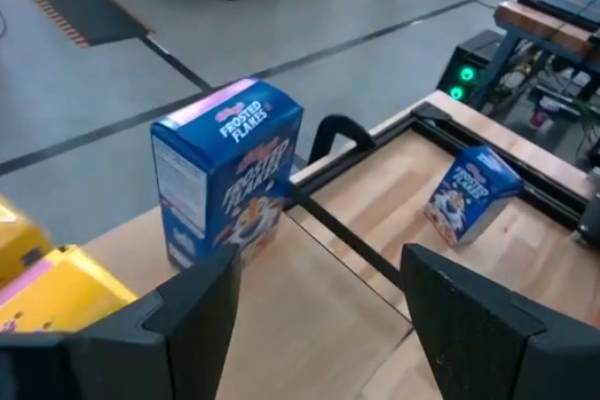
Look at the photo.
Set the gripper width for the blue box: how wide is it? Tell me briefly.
Around 8.0 centimeters, I'd say.
